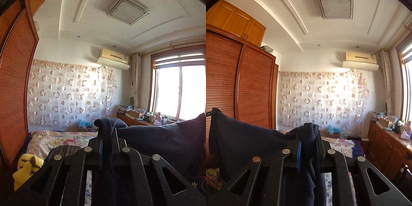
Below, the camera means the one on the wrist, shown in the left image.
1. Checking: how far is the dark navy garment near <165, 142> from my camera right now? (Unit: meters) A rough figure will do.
About 0.12m from the camera.
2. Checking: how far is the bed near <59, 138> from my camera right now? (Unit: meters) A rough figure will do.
About 1.21m from the camera.
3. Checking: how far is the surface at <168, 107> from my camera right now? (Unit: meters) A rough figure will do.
About 1.70m from the camera.
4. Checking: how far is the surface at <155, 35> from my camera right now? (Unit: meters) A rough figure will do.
About 1.42m from the camera.
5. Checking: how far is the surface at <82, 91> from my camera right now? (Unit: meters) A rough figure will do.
About 2.13m from the camera.
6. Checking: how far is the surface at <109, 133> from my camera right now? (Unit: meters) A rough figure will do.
About 0.11m from the camera.
